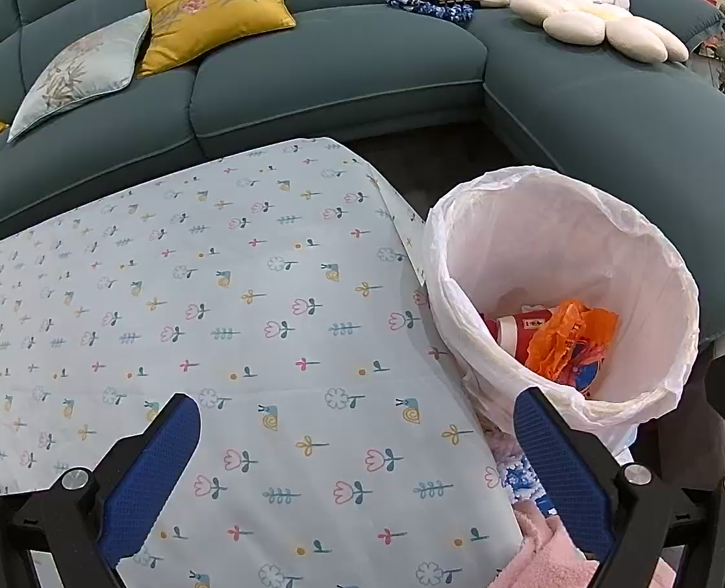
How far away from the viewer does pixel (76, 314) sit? Approximately 33.4 centimetres
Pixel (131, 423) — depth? Approximately 26.6 centimetres
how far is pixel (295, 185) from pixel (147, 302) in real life Approximately 19.7 centimetres
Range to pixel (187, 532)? Approximately 21.7 centimetres
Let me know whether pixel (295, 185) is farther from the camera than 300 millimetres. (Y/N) Y
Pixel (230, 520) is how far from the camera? Approximately 22.4 centimetres
